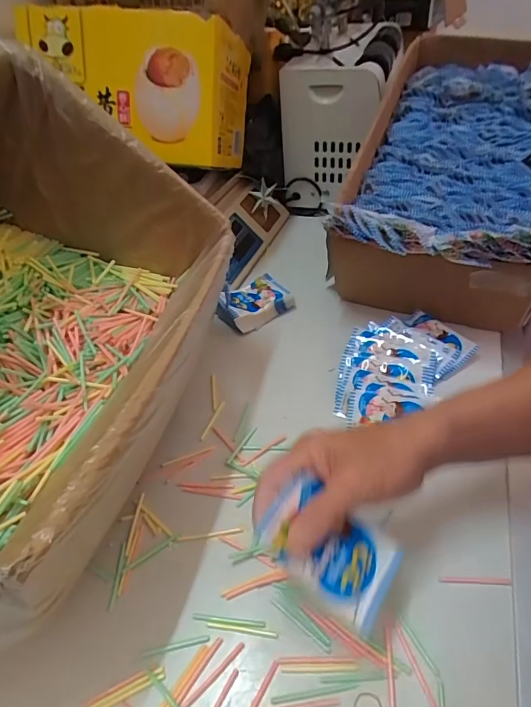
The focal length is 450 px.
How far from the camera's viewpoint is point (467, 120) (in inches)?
29.74

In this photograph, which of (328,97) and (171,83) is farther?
(328,97)

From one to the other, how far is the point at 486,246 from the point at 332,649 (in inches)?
16.71

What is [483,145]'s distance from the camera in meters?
0.713

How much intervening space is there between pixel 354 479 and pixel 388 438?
0.127ft

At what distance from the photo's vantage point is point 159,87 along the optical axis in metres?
0.583

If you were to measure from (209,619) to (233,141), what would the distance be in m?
0.659

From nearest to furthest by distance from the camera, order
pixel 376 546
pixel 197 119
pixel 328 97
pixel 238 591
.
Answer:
pixel 376 546
pixel 238 591
pixel 197 119
pixel 328 97

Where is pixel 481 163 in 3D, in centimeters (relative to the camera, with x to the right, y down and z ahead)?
(33.3, -29.3, 69.2)

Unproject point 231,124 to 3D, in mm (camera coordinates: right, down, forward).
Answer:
(-52, -352, 691)

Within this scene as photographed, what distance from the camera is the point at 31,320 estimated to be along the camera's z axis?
461 mm

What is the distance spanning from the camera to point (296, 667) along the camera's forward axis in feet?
1.157

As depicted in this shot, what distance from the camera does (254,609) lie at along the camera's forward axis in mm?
384

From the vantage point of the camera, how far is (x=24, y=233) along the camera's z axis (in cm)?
57.5

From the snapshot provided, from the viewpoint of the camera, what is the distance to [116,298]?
52.7 cm

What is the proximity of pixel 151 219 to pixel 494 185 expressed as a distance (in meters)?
0.492

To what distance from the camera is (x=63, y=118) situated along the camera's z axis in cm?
45.1

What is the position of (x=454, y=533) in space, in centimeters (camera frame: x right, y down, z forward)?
(19.2, 18.3, 45.5)

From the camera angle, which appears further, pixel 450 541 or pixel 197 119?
pixel 197 119

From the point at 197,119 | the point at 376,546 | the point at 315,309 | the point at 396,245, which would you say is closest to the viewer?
the point at 376,546

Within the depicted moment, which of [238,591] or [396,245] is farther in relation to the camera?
[396,245]

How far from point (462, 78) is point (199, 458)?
76.3cm

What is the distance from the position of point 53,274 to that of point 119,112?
0.839ft
